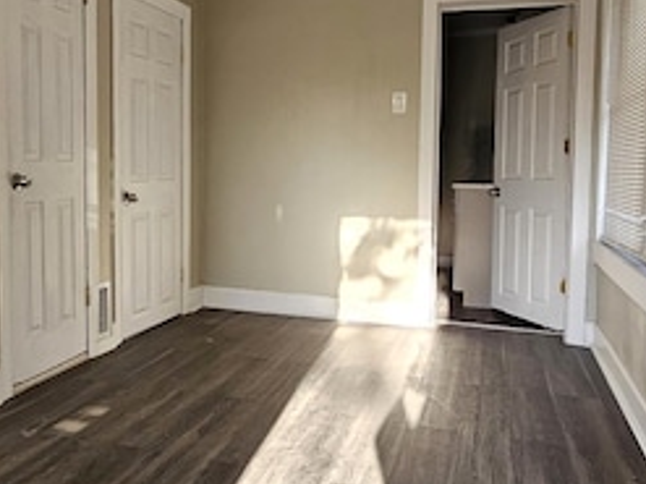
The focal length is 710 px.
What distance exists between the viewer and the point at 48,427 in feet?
8.74

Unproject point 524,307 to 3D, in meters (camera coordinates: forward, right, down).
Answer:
(4.81, 1.23, 0.41)

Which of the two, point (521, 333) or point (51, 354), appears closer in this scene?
point (51, 354)

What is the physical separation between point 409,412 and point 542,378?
2.98 ft

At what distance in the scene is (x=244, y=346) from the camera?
4.02m

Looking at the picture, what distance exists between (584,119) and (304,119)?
1643mm

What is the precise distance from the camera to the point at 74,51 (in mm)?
3312

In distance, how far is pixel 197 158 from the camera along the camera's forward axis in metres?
4.83

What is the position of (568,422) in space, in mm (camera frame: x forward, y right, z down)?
(3098, 960, 726)

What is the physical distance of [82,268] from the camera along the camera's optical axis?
350cm

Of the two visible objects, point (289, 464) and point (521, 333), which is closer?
point (289, 464)

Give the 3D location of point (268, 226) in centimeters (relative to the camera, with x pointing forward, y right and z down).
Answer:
(486, -41, -11)

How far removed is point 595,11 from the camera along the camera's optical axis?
4.16m

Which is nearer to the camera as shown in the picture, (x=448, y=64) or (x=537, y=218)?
(x=537, y=218)

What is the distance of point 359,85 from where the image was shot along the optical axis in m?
4.60

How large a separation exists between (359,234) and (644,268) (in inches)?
76.7

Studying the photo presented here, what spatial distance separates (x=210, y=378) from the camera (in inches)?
134

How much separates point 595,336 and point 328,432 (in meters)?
2.04

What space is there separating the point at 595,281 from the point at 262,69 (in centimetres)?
239

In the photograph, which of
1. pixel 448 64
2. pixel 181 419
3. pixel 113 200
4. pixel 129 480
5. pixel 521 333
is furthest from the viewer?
pixel 448 64

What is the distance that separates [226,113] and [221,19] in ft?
2.12

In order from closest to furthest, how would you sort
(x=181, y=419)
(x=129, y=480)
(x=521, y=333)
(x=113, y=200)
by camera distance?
1. (x=129, y=480)
2. (x=181, y=419)
3. (x=113, y=200)
4. (x=521, y=333)

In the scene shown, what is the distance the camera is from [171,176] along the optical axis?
4453mm
